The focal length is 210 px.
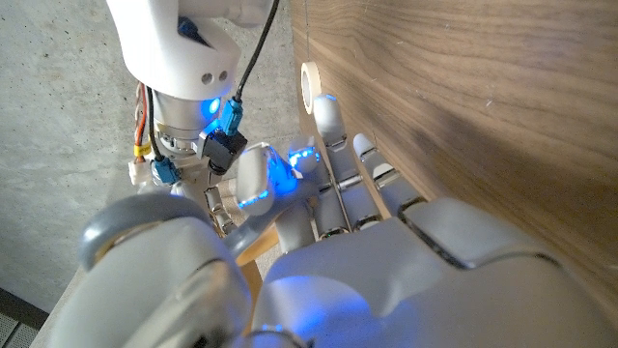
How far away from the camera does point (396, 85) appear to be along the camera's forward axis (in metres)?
0.224

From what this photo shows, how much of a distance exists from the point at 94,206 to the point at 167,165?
105.2 cm

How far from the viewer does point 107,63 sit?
65.4 cm

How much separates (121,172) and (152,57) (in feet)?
3.197

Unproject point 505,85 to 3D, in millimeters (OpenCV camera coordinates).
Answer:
(117, -50, 125)

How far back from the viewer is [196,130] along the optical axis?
18.4 centimetres

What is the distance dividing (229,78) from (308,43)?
0.453m

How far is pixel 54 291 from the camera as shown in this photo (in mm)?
1118

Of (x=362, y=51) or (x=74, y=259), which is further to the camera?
(x=74, y=259)

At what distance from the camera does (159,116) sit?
169 mm

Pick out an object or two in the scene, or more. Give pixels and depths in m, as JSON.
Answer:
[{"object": "tape roll", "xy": [309, 86], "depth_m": 0.505}]

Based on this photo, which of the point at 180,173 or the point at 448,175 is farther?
the point at 180,173

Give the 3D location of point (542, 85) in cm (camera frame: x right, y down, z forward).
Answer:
(12.1, -4.4, 10.9)

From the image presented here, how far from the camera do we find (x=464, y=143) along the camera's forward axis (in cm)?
15.8

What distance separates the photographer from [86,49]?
0.624m

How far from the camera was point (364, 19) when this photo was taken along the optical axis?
0.263m

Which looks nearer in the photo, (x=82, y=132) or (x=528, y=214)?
(x=528, y=214)

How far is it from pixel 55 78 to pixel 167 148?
2.621ft
